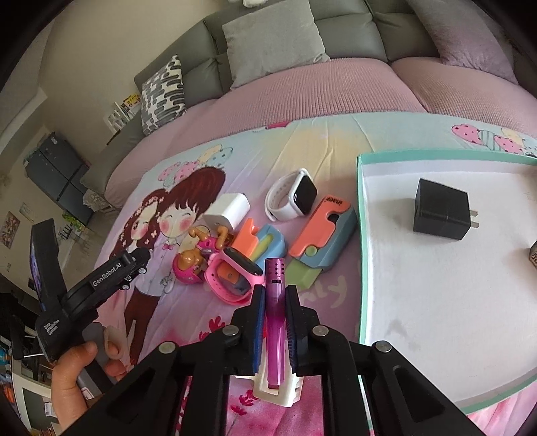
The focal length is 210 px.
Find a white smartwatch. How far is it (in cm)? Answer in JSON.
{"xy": [292, 196], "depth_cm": 19.7}
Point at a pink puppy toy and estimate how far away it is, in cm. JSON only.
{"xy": [191, 265], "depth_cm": 20.9}
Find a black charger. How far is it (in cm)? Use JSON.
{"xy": [441, 209], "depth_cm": 12.3}
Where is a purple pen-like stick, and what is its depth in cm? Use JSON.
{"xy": [275, 301], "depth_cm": 11.0}
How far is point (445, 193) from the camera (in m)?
0.126
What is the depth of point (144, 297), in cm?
25.6
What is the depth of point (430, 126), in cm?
20.3
